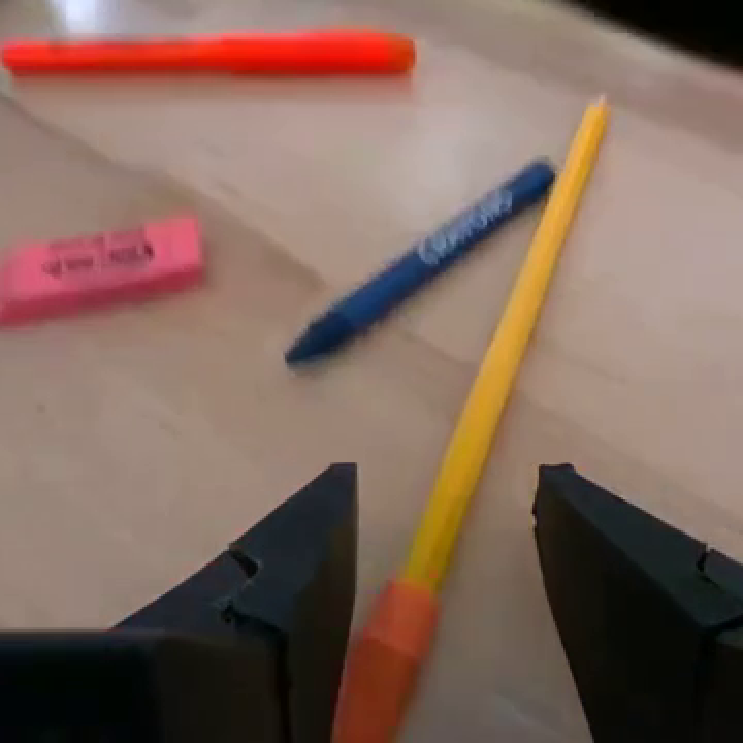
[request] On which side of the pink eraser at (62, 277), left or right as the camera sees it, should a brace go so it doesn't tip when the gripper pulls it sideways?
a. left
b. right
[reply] b
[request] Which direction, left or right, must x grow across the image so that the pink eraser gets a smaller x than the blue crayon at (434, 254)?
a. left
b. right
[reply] b
